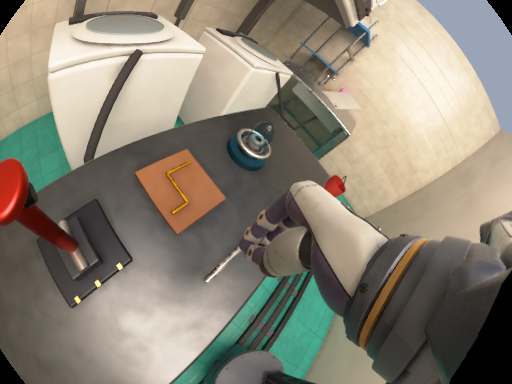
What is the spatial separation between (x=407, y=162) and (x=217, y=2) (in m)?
3.000

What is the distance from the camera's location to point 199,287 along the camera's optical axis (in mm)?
262

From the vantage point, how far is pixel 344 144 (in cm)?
233.6

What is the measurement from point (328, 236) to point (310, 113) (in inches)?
106.87

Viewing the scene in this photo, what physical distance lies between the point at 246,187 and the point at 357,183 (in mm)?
2591

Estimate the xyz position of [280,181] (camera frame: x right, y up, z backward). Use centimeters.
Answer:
(6.9, 3.0, -50.9)

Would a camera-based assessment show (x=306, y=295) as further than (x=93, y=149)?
Yes

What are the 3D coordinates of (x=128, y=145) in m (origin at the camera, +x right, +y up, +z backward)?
(-0.260, 0.095, -0.297)

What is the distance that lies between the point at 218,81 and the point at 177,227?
116.8 centimetres

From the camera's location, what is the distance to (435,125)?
1403mm

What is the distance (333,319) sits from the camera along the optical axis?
4.597ft

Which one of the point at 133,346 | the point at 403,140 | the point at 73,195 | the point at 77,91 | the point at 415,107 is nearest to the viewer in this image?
the point at 133,346

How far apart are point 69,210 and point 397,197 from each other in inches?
124.10

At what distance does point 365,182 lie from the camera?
239.1 centimetres

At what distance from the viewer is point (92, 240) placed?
0.183 m

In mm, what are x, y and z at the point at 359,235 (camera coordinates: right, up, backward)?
(46, -19, -70)

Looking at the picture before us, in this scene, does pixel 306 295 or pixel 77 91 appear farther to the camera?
pixel 306 295

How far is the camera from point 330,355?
1013 mm

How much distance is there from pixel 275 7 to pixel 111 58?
2.364 m

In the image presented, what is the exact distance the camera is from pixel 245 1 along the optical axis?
118.6cm

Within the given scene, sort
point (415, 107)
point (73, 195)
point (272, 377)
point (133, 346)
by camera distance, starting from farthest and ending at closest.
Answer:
point (415, 107), point (272, 377), point (73, 195), point (133, 346)

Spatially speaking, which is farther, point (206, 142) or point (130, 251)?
point (206, 142)

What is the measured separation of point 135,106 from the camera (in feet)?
2.036
